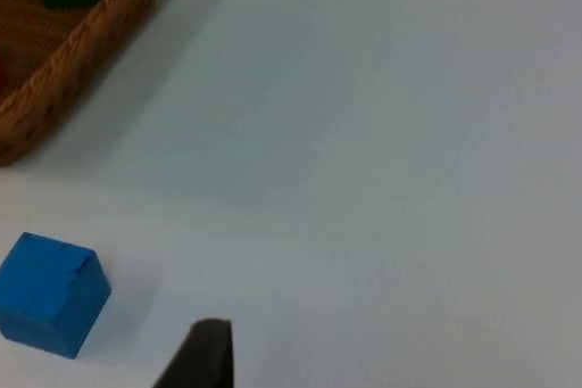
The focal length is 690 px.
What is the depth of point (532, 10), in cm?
60.9
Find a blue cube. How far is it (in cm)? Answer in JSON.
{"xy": [46, 291], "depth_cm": 39.3}
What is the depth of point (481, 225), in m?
0.466
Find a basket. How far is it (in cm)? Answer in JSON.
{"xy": [69, 69], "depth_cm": 50.9}
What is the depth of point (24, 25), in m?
0.614
